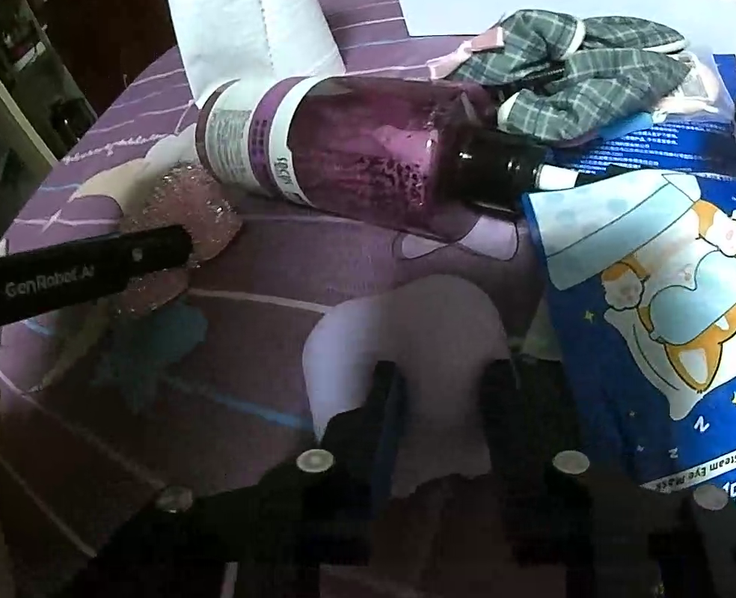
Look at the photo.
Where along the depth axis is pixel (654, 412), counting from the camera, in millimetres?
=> Its depth is about 94 millimetres.
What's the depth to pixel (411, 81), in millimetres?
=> I'd say 144 millimetres.
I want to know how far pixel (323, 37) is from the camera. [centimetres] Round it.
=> It's roughly 25 centimetres from the lens.
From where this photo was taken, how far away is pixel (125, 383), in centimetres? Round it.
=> Estimated at 19 centimetres.
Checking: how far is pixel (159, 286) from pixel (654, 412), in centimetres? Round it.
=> roughly 20 centimetres
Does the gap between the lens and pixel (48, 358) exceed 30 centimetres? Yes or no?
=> no
